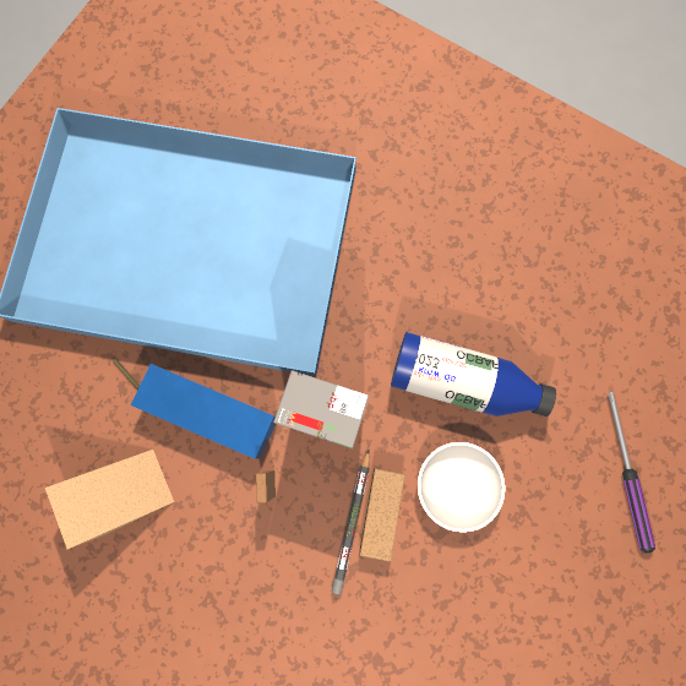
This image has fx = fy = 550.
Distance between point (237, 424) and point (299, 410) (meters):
0.119
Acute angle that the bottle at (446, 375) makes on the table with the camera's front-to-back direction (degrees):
73
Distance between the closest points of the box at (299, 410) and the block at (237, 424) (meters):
0.015
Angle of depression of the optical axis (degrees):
79
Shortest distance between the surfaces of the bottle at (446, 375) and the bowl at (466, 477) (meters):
0.032
